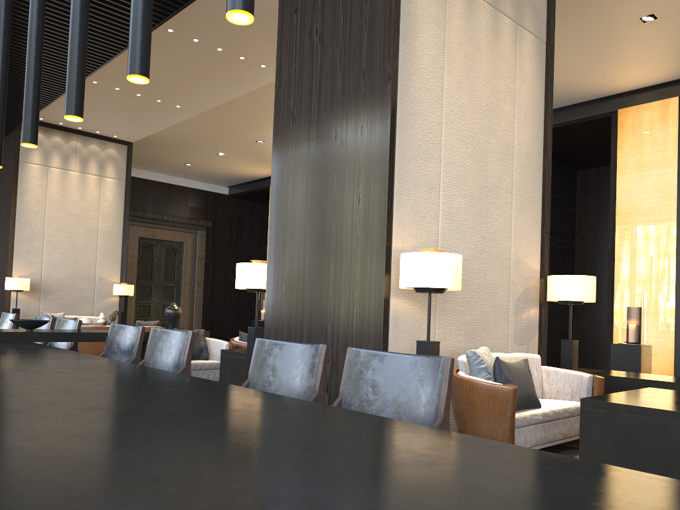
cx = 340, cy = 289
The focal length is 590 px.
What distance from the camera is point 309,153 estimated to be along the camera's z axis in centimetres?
432

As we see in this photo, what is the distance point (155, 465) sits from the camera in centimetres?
91

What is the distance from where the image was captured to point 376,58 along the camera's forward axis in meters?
3.87

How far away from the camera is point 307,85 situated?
4381 millimetres

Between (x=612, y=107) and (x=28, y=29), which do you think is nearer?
(x=28, y=29)

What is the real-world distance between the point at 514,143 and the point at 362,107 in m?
1.56

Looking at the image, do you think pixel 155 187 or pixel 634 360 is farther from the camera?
pixel 155 187

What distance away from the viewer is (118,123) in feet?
34.6

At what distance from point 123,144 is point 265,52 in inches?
213

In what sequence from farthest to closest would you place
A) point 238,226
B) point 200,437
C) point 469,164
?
1. point 238,226
2. point 469,164
3. point 200,437

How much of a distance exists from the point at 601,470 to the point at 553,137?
401 inches

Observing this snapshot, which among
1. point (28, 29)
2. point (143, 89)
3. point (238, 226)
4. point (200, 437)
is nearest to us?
point (200, 437)

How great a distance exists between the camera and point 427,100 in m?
4.04

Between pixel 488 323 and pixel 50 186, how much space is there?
9.19m

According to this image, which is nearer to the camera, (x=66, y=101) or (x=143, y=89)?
(x=66, y=101)

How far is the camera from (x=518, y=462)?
1.02 metres

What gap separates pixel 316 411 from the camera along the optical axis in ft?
4.79

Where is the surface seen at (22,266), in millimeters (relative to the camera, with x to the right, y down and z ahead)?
(-5623, -412, 10425)

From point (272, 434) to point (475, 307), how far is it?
347cm

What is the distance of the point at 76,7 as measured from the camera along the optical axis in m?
2.01

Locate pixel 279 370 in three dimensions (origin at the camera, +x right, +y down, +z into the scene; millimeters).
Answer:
(-248, 334, 2422)

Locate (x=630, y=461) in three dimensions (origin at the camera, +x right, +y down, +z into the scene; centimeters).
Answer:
(152, 90, 308)

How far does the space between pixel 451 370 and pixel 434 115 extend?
2735 mm
